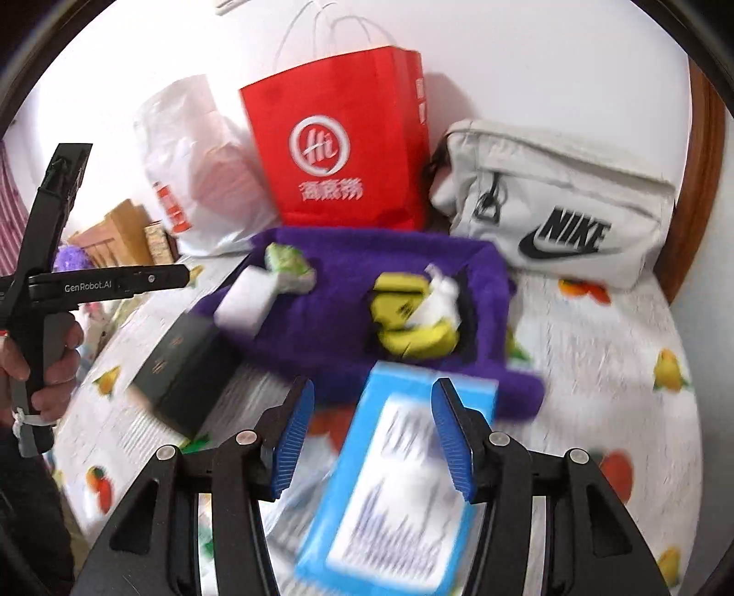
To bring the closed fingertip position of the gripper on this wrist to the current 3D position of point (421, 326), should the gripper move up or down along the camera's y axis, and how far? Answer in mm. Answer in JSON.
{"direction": "up", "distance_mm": 23}

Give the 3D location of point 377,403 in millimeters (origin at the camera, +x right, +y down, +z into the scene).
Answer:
(3, 60, 178)

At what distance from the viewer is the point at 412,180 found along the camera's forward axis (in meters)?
0.326

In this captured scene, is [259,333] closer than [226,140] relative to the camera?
Yes

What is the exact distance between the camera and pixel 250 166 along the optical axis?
42.3 cm

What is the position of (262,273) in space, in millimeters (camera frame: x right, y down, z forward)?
(-138, -48, 333)

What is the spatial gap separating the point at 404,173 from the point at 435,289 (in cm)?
15.0

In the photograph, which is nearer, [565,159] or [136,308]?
[565,159]

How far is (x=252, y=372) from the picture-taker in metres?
0.281

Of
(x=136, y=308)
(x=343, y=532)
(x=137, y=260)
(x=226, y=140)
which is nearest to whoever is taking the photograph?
(x=343, y=532)

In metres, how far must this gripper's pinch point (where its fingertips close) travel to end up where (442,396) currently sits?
0.041

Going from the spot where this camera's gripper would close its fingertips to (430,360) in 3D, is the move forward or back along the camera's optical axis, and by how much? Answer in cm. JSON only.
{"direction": "forward", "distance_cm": 11.3}

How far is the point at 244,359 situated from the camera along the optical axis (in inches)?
11.13

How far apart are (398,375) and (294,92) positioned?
0.346m

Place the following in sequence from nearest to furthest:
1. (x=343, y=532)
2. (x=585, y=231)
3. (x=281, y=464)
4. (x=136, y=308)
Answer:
(x=281, y=464), (x=343, y=532), (x=585, y=231), (x=136, y=308)

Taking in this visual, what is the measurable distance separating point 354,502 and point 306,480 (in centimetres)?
8.2

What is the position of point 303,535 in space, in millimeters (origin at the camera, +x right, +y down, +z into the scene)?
(-54, 175, 164)

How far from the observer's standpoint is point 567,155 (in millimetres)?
225

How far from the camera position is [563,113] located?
0.266 metres

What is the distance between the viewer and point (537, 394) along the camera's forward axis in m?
0.201

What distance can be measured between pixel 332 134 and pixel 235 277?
9.03 inches

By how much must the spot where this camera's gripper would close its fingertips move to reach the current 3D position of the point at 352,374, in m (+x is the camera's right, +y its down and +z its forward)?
(-0.018, 0.015, 0.095)

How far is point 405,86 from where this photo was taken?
251mm

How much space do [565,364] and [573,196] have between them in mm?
185

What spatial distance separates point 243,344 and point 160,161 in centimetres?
33.7

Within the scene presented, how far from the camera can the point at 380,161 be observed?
0.309m
